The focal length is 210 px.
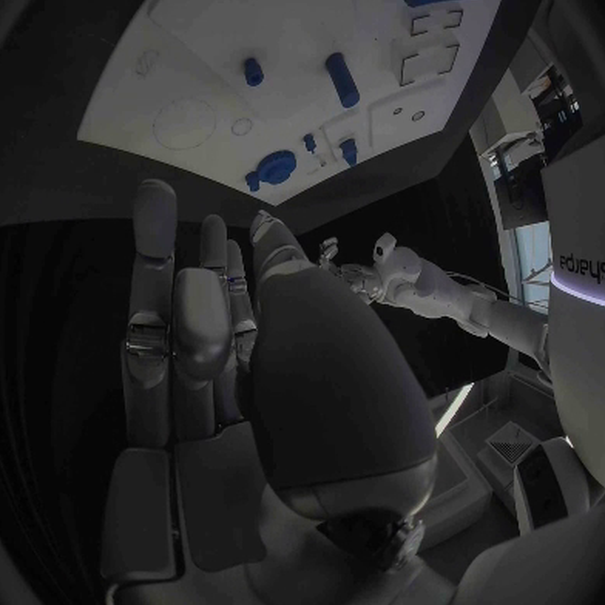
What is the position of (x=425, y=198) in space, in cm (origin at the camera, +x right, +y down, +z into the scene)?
(78.5, -51.5, 113.1)

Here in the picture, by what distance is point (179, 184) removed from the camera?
9.15 inches

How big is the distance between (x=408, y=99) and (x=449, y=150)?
14.07 inches

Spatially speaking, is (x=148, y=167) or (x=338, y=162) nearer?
(x=148, y=167)

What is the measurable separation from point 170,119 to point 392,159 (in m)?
0.439

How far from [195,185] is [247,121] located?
12.4 cm

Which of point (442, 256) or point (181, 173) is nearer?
point (181, 173)

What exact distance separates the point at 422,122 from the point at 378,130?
0.085m

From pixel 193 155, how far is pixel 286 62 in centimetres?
13.5

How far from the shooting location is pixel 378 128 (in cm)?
26.3

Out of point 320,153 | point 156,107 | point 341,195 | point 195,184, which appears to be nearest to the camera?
point 156,107

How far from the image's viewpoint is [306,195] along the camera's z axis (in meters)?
0.458

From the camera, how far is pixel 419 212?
114.6 cm

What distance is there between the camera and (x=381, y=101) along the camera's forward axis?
20.6 centimetres

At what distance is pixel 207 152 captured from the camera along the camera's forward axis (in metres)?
0.199

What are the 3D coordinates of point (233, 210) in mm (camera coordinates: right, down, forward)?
(-139, -151, 393)

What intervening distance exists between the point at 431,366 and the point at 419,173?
106.2cm

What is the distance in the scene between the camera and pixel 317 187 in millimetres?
438

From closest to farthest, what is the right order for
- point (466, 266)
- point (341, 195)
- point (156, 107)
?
point (156, 107), point (341, 195), point (466, 266)

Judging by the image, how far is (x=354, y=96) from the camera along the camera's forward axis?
5.14 inches

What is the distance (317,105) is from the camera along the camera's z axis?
19.5cm

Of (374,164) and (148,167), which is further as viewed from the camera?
(374,164)

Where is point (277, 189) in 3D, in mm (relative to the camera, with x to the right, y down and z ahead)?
(-46, -173, 369)
